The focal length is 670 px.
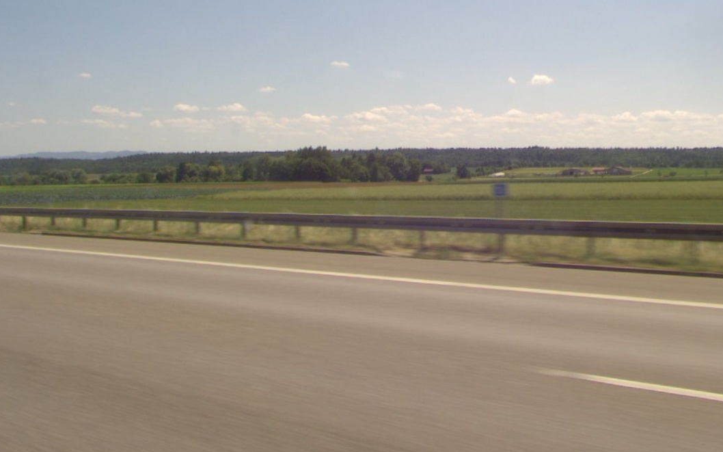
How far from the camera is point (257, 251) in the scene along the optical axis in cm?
1667

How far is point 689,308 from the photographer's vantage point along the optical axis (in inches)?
316

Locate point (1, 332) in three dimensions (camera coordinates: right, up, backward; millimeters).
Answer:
(-3787, -1072, -7879)

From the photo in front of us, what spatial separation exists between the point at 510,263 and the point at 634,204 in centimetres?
4752

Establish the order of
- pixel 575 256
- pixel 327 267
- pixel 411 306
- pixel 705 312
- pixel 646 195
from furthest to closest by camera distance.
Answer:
pixel 646 195 > pixel 327 267 > pixel 575 256 > pixel 411 306 > pixel 705 312

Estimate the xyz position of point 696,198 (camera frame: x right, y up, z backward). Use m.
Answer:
(32.13, 2.44, -60.65)

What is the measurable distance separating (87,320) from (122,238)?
1352 centimetres

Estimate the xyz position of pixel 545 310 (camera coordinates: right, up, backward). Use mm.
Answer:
(2292, -1017, -8157)

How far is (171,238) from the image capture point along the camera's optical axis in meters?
19.8

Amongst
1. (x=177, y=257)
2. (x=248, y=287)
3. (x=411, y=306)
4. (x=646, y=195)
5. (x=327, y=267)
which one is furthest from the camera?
(x=646, y=195)

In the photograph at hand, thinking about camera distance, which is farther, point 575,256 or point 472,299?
point 575,256

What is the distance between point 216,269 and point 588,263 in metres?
7.03

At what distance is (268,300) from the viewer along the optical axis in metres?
9.53

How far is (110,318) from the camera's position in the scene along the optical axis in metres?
8.42

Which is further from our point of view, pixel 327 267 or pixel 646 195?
pixel 646 195

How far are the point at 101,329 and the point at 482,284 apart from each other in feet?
17.8

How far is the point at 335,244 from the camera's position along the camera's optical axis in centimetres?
1635

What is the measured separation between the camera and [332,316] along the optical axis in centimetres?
816

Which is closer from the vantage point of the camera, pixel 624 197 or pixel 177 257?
pixel 177 257

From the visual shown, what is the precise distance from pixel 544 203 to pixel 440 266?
51.1 meters

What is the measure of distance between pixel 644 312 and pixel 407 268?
18.1 ft

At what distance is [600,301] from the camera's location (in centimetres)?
865

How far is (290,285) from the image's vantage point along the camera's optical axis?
1092cm
